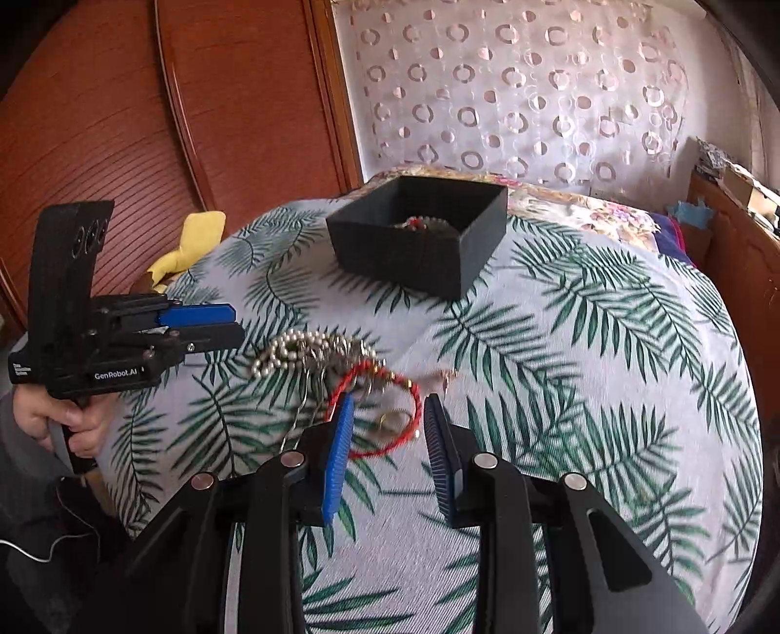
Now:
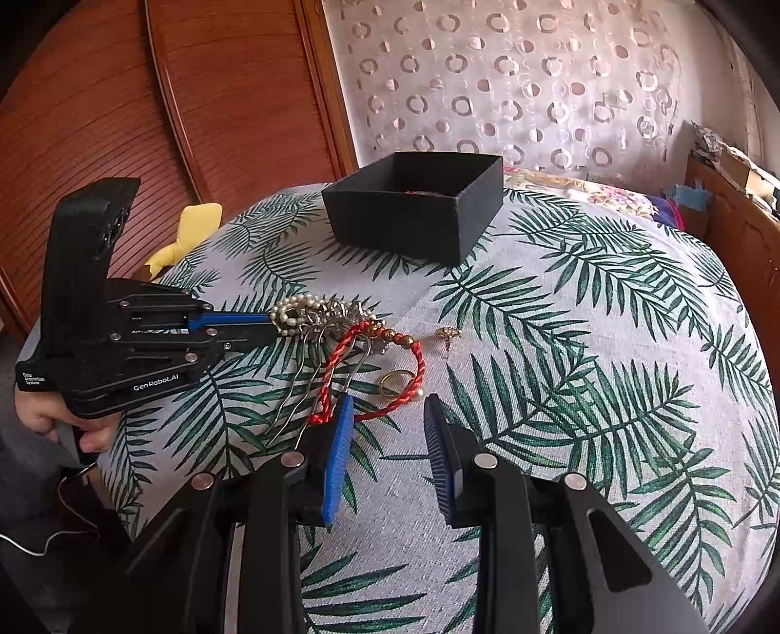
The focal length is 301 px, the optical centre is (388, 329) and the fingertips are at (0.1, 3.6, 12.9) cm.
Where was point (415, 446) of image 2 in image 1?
[410, 482]
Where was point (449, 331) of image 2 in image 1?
[446, 373]
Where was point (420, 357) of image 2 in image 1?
[418, 399]
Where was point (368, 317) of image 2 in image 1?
[369, 355]
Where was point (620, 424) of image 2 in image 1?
[603, 467]
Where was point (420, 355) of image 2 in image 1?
[418, 397]
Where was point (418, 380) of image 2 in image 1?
[415, 422]
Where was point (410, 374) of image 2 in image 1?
[408, 414]
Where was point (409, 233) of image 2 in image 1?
[412, 267]
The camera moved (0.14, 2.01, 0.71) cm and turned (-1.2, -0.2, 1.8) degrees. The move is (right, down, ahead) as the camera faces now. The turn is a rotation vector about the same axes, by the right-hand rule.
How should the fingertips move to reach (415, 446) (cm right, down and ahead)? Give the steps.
In image 1: (410, 482)
Lens distortion: too large to triangulate
Depth by eye ≈ 13.2 cm
Right of the camera ≈ 1.2 cm
Down from the camera ≈ 5.5 cm
From the fingertips = (right, down, depth) − fingertips = (1.2, 5.5, 13.2) − (0.1, 3.6, 12.9) = (1.1, 1.9, 0.3) cm
Would closing now pinch that exact spot? no
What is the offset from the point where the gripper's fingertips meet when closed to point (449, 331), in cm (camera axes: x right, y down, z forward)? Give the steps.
In image 1: (446, 373)
Lens distortion: small
With the camera's turn undone = (446, 373) rotated by (1.2, 0.2, -1.8) degrees = (448, 365)
Parallax in y = 365 − 331 = 34 px
Pixels from centre = 365 − 329 = 36 px
Depth = (focal length × move down − pixels from centre × move ahead) ÷ parallax = (301 × 2.01 − 36 × 0.71) ÷ 34 = (605.01 − 25.56) ÷ 34 = 579.45 ÷ 34 = 17.0 cm
Right of the camera = (x − centre x) × depth ÷ focal length = (449 − 388) × 17.0 ÷ 301 = 3.4 cm
Down from the camera = (y − centre y) × depth ÷ focal length = (331 − 329) × 17.0 ÷ 301 = 0.1 cm
From the fingertips = (right, down, depth) − fingertips = (3.4, 0.1, 17.0) − (0.1, 3.6, 12.9) = (3.3, -3.5, 4.1) cm
Would closing now pinch that exact spot? no
